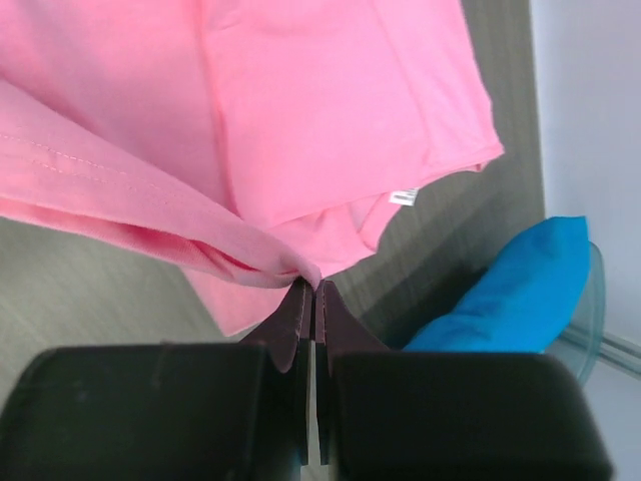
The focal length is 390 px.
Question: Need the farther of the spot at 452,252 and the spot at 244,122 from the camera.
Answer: The spot at 452,252

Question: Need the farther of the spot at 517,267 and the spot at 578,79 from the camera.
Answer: The spot at 578,79

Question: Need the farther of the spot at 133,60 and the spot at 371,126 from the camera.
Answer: The spot at 371,126

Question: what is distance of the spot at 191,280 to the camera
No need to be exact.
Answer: 28 cm

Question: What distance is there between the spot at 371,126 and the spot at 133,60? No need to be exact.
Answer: 18 cm

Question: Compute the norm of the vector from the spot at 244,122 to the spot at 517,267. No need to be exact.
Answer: 24 cm

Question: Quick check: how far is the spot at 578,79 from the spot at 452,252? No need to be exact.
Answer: 22 cm

